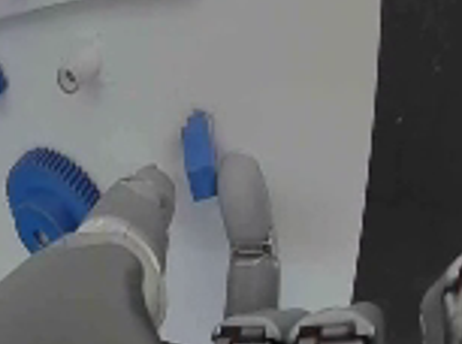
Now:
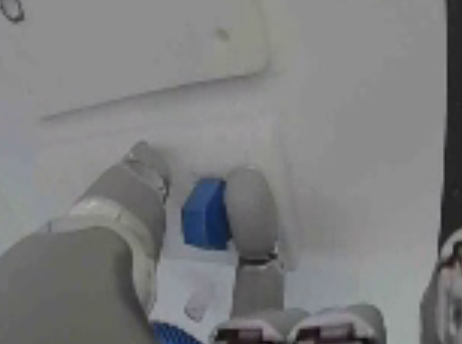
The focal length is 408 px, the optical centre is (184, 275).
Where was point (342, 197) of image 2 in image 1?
out of view
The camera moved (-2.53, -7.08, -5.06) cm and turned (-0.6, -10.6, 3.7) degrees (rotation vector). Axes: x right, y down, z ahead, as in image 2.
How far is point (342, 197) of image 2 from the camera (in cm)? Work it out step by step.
Match in image 1: out of view, so can't triangulate
Depth by eye ~ 13.2 cm
